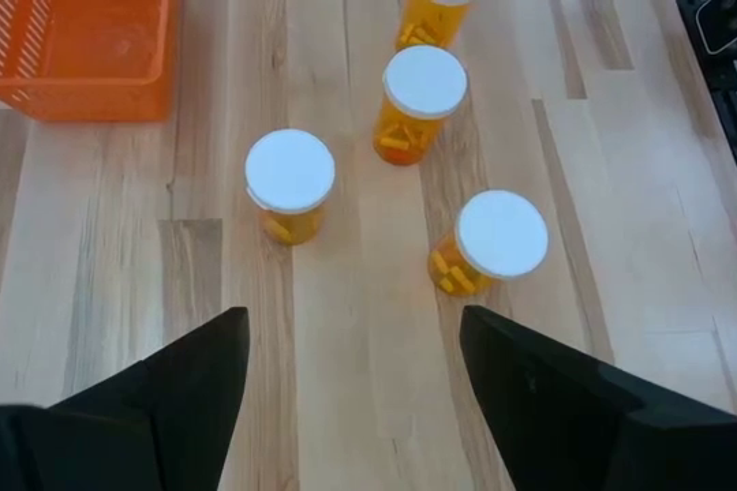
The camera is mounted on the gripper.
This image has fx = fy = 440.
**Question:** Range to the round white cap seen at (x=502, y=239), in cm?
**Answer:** Approximately 21.5 cm

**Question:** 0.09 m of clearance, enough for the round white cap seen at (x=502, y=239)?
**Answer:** Yep

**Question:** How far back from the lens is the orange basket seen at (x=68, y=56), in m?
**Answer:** Approximately 0.309 m

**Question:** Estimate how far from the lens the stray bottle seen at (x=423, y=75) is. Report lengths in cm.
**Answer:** Approximately 24.3 cm

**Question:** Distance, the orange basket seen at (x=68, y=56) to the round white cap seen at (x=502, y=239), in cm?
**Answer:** Approximately 31.2 cm

